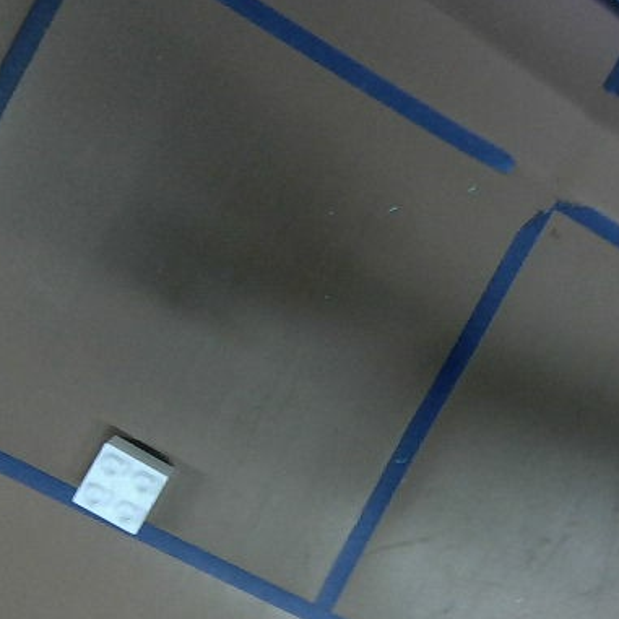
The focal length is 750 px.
Question: Quick one: depth of the block at column 124, row 483?
Answer: 0.344 meters

Question: Could you tell me the width of the block at column 124, row 483?
Answer: 0.033 meters

